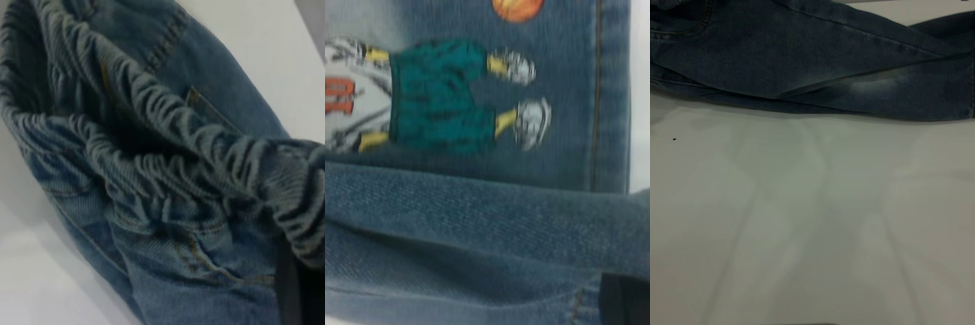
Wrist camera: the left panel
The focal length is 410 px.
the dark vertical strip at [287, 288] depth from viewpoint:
0.11 meters.
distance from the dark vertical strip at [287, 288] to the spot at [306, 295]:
0.02 meters.
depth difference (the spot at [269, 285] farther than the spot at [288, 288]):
0.10 meters.
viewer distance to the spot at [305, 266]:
0.10 meters.
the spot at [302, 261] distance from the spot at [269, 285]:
0.11 meters.
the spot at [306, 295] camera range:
0.09 meters.
